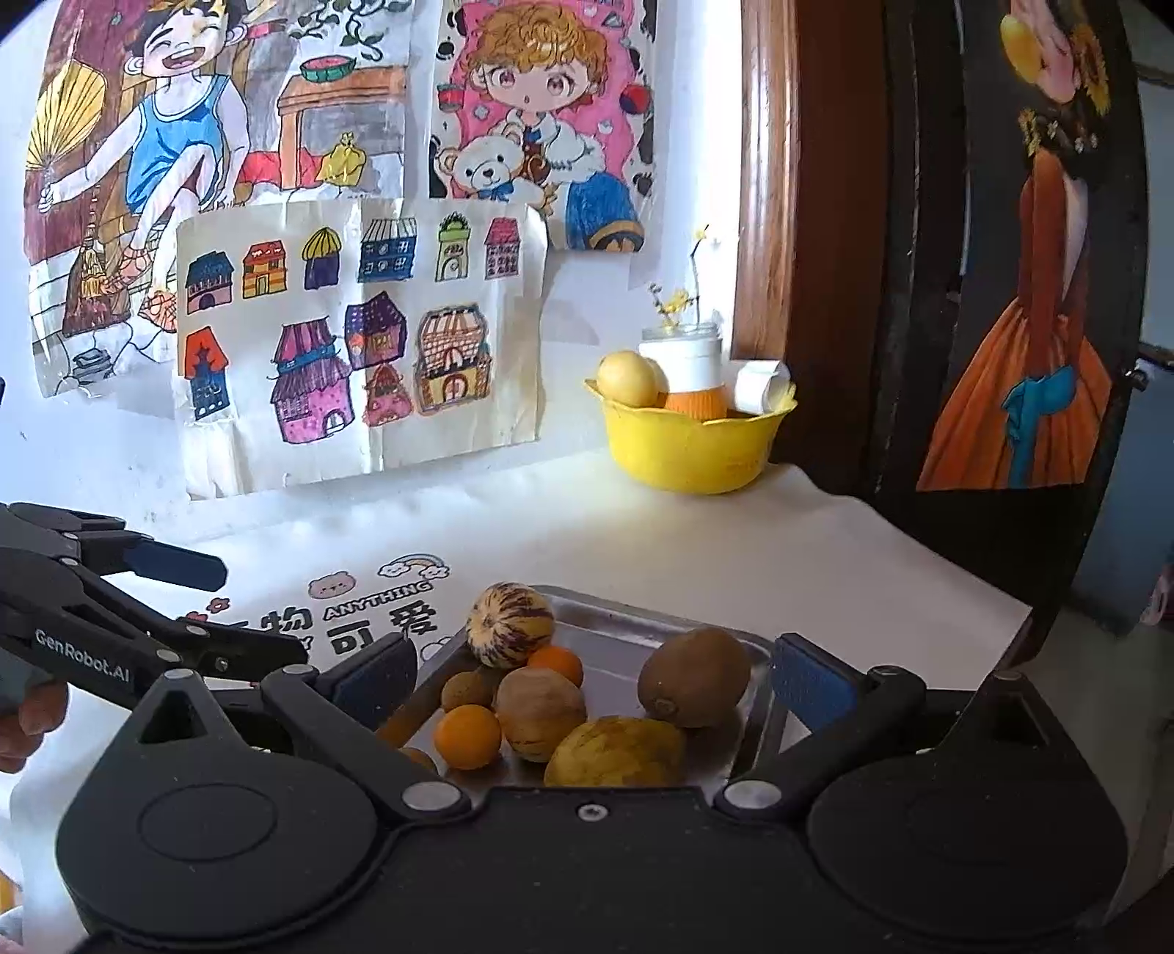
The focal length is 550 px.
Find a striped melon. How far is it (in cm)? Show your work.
Pixel: (511, 621)
Endpoints: (474, 654), (541, 595)
Size in pixels = sqrt((541 - 474)^2 + (654 - 595)^2) = 89 px
Real size ≈ 5.2 cm
Depth = focal length * real size / size in pixels = 550 * 5.2 / 89 = 32.1 cm
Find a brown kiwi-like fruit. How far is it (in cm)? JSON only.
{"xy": [695, 680], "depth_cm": 25.9}
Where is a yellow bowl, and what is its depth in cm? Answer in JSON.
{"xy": [662, 448], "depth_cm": 49.1}
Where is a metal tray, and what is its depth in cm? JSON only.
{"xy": [613, 637], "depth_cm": 34.9}
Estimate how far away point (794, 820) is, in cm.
4.9
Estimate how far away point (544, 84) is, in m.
0.429
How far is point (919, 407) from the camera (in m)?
0.694
